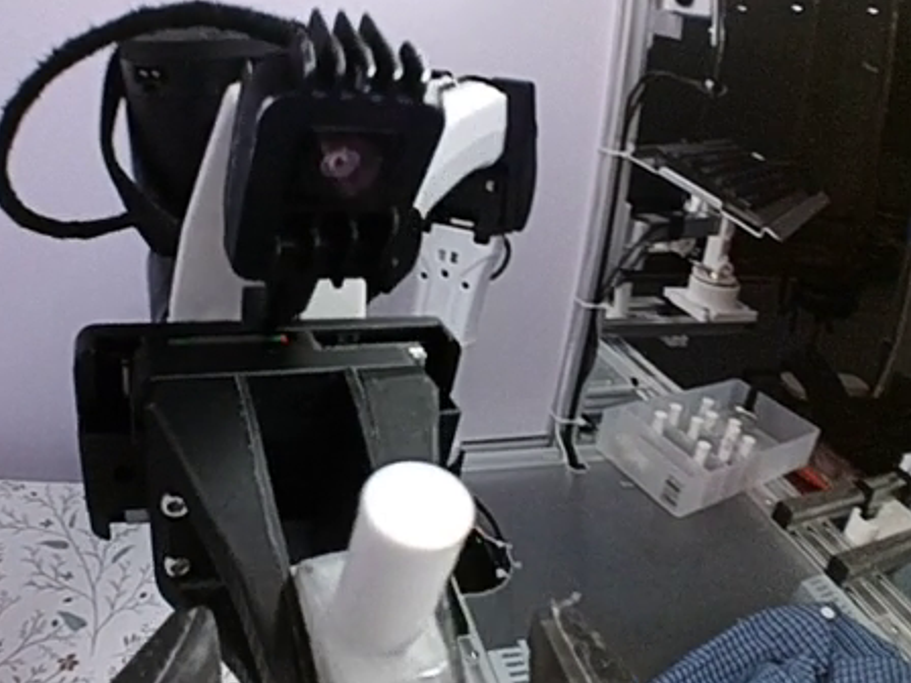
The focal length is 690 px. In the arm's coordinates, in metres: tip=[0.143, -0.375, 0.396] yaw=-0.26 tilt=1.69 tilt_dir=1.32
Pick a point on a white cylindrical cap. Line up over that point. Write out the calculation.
White cylindrical cap: at (411, 529)
Going straight down, the gripper lands at: (374, 642)
Gap right in the picture ≈ 0.004 m
Gap up in the picture ≈ 0.000 m
Picture right, in the arm's axes = (cos(yaw), sin(yaw)) = (cos(-0.26), sin(-0.26)) = (0.966, -0.257)
Picture up, in the arm's axes = (-sin(yaw), cos(yaw)) = (0.257, 0.966)
Move = gap right × picture right + gap up × picture up = 0.004 × (0.966, -0.257) + 0.000 × (0.257, 0.966) = (0.004, -0.001) m
Target = tip + move = (0.143, -0.375) + (0.004, -0.001) = (0.147, -0.376) m
Length of the move = √(0.004² + (-0.001)²) = 0.004 m
Lined up to begin with (within 0.02 m)? 0.004 < 0.02, so yes
